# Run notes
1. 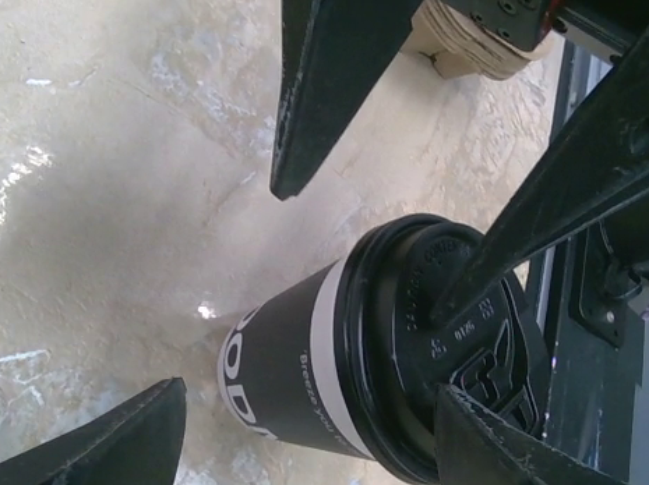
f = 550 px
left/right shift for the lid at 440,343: 3.9 centimeters right.
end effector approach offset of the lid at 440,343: 2.0 centimeters.
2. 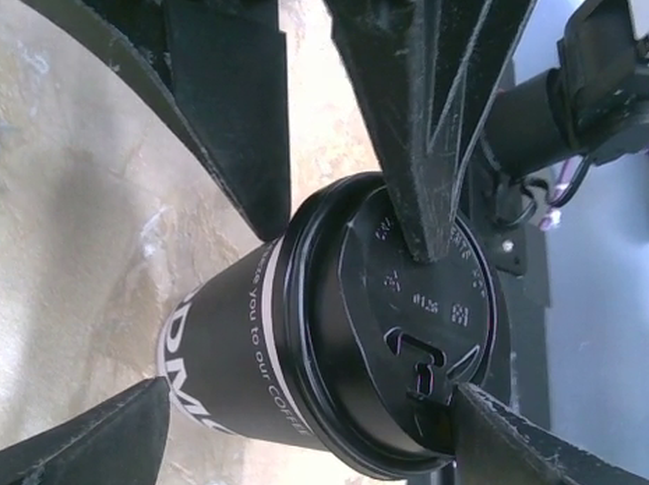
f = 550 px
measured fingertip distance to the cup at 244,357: 2.0 centimeters.
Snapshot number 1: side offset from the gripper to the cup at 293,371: 0.6 centimeters left.
